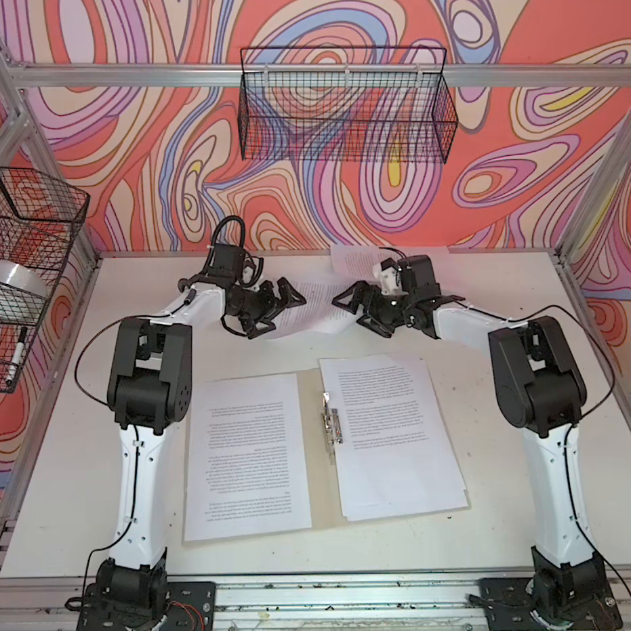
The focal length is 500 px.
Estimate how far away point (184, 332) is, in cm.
63.6
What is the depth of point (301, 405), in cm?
96.1
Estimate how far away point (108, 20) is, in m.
0.867
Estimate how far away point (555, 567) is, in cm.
65.5
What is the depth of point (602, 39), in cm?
90.7
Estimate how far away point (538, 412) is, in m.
0.613
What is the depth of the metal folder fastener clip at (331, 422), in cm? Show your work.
Edges: (327, 391), (335, 454)
Physical size ≈ 11.4 cm
Size in pixels = √((335 - 327)² + (454 - 391)²) = 64 px
Depth = focal length × physical size / size in pixels = 500 × 11.4 / 64 = 89.1 cm
